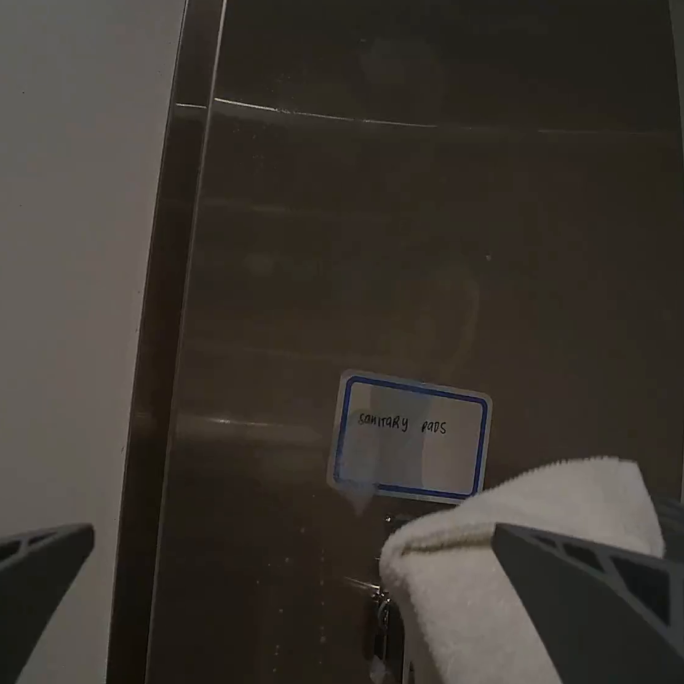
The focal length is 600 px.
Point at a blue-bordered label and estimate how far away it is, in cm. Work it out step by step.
Pixel: (410, 434)
Edge pixels: (403, 497), (417, 383)
Apparent size = √((417 − 403)² + (497 − 383)²) = 115 px
Physical size ≈ 5.8 cm
Distance = focal length × physical size ÷ apparent size = 600 × 5.8 ÷ 115 = 30.3 cm
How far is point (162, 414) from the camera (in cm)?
28.3
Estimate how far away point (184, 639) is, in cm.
26.8
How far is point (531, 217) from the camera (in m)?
0.33
